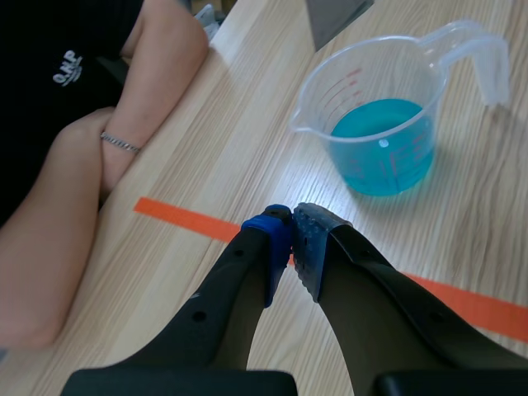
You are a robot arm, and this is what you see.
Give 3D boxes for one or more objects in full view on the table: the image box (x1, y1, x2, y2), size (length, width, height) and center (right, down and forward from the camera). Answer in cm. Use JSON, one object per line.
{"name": "clear plastic measuring cup", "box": [290, 21, 509, 196], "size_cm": [12.7, 8.5, 8.4], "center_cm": [10.1, -5.3, 23.2]}

